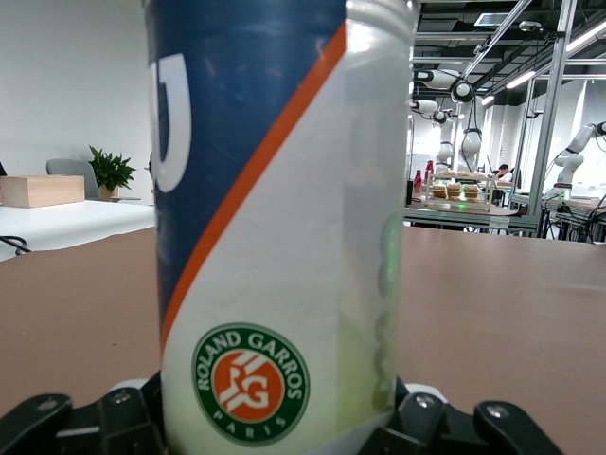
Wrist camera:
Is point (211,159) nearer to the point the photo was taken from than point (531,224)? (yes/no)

Yes

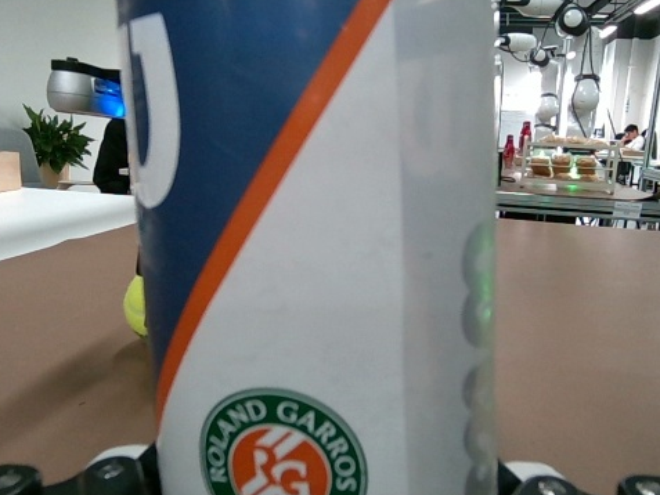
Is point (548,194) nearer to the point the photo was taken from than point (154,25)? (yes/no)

No

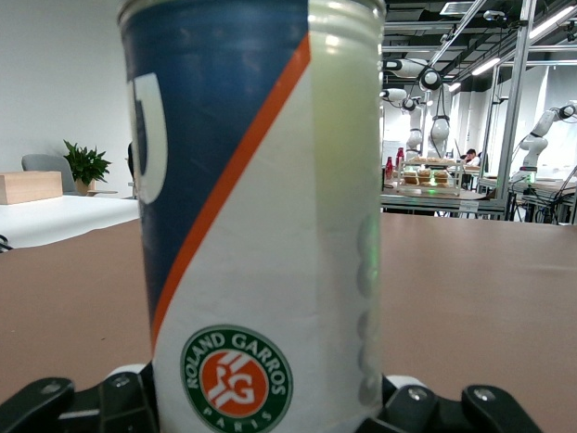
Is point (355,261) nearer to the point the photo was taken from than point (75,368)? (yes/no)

Yes

